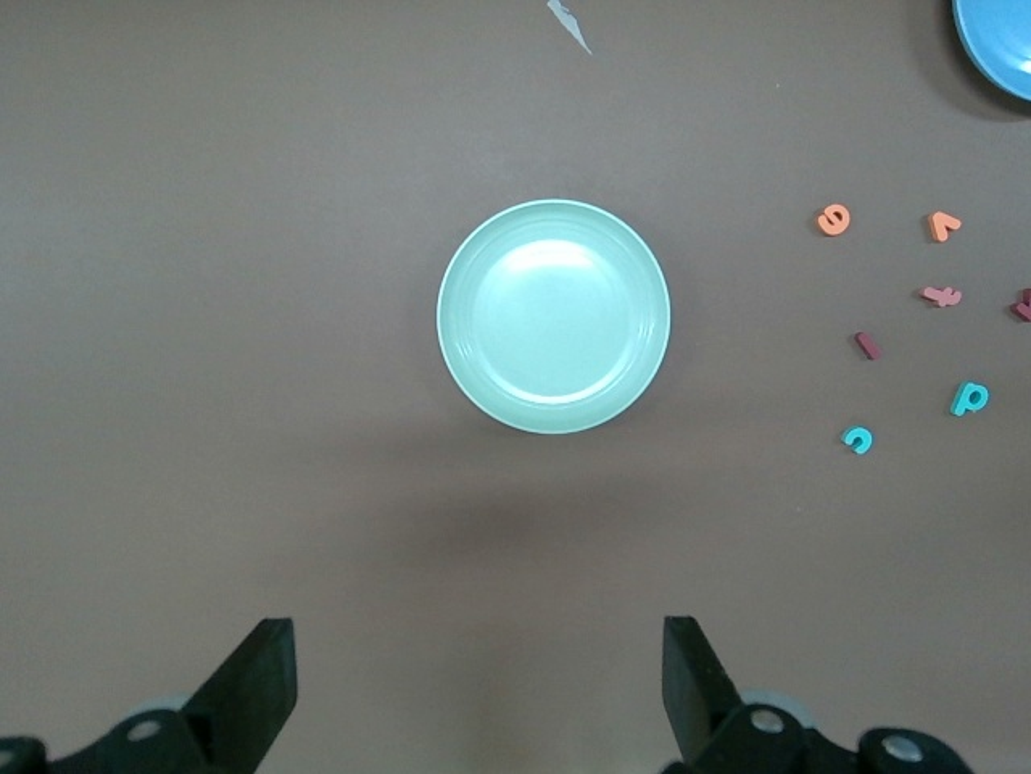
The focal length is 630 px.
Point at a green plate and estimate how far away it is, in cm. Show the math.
Pixel: (556, 315)
Edges: (435, 316), (670, 316)
Span in the image = 670 - 435 = 235 px
True span ≈ 19.9 cm
Distance = focal length * true span / span in the image = 630 * 19.9 / 235 = 53.3 cm
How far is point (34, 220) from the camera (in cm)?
53.3
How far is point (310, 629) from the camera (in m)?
0.595
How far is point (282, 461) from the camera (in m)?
0.569
